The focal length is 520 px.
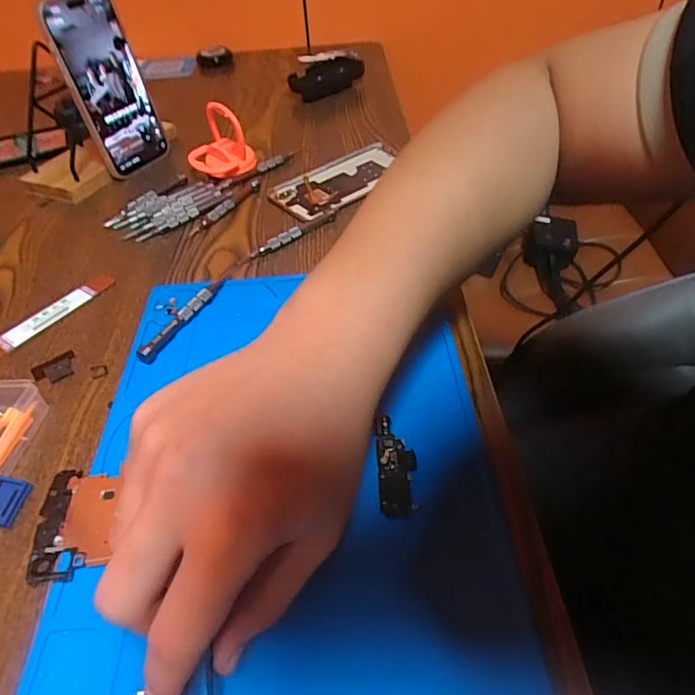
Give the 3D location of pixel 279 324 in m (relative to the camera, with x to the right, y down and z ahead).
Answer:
(-0.030, -0.010, 0.227)

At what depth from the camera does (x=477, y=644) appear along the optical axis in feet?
0.78

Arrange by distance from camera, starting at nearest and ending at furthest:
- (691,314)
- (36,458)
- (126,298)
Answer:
(36,458) < (126,298) < (691,314)

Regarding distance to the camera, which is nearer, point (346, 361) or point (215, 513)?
point (215, 513)

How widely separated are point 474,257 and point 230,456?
0.597ft

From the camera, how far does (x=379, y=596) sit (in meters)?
0.25

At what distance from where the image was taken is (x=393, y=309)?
231 millimetres

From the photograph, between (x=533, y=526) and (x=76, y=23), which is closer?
(x=533, y=526)

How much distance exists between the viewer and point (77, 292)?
424 mm

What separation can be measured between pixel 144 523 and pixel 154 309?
0.26 metres

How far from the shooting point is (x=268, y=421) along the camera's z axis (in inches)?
7.46

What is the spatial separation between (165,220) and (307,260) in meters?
0.15

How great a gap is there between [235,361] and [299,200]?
33.1 centimetres

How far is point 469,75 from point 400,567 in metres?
0.47

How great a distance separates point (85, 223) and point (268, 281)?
223 mm

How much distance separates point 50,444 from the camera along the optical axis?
12.68 inches

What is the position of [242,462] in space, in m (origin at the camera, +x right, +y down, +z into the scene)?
(-0.036, 0.039, 0.177)

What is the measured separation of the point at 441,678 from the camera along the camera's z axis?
0.745 ft

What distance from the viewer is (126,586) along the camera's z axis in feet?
0.57

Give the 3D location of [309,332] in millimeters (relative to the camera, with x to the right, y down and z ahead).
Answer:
(-16, -6, 219)

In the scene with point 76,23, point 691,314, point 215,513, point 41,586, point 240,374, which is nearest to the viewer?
point 215,513

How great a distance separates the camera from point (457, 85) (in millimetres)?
544

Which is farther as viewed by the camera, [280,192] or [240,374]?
[280,192]
